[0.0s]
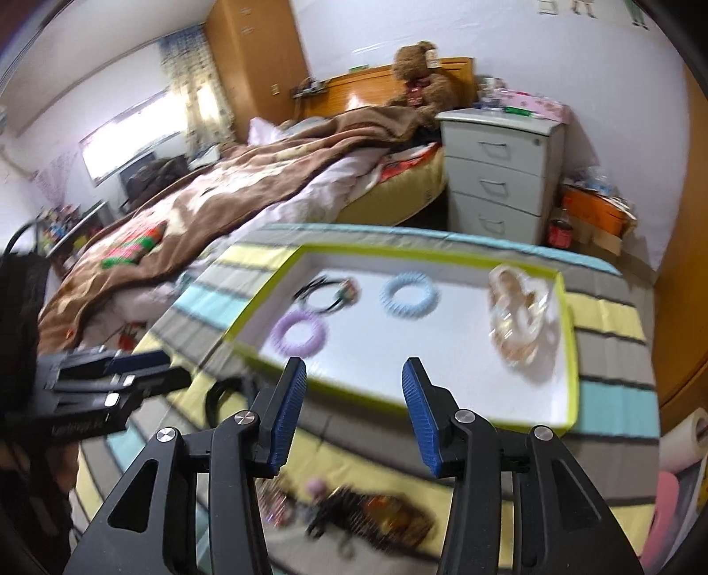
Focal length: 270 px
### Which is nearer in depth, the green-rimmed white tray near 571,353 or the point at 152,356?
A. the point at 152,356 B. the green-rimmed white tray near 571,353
B

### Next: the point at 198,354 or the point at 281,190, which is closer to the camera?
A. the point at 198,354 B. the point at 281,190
A

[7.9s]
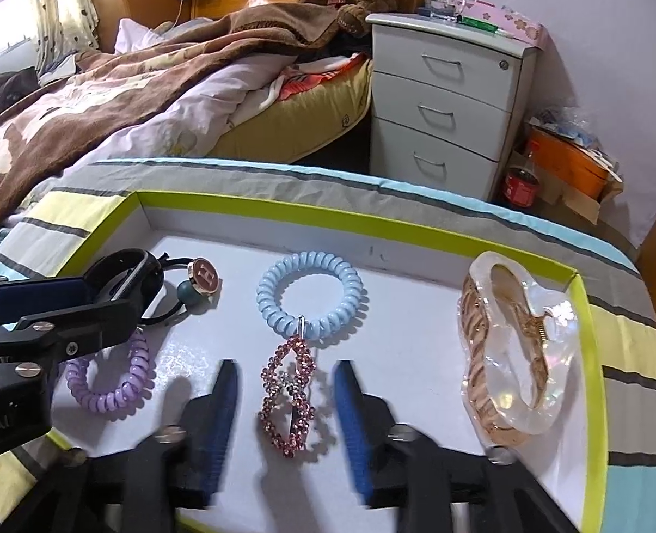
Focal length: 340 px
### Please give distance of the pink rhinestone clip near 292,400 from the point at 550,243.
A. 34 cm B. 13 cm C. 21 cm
C

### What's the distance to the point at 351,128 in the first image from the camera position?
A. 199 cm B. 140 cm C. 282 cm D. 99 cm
D

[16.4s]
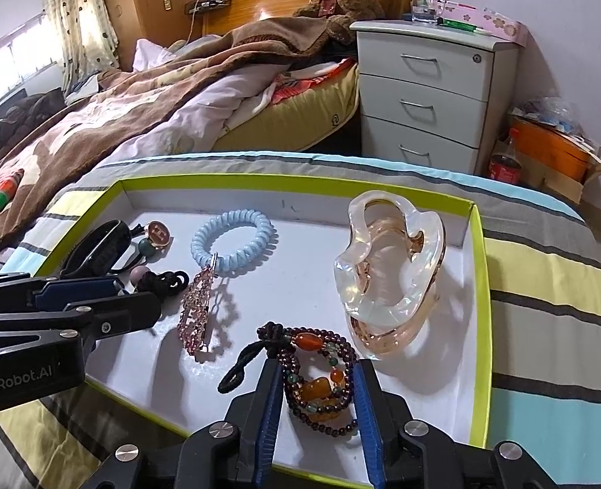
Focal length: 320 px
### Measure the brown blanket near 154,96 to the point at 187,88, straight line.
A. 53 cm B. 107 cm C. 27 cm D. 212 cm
C

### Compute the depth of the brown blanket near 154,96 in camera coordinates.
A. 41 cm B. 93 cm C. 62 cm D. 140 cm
B

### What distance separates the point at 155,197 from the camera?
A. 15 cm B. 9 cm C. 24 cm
C

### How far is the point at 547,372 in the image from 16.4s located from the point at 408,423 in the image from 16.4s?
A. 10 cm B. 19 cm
A

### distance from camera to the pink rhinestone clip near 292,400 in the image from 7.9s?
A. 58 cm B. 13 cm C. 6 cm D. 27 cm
B

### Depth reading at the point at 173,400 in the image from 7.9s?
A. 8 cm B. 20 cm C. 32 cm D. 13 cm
D

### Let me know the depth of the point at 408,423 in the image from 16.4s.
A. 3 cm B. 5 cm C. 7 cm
C

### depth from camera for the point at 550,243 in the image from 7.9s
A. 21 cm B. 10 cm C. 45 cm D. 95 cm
A

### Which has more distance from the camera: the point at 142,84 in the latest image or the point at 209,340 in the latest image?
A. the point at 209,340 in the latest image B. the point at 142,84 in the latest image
B

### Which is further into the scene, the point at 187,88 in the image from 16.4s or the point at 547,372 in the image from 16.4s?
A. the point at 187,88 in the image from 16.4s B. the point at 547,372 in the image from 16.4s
A

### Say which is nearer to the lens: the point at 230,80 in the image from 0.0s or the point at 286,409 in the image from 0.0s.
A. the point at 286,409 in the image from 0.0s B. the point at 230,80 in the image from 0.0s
A

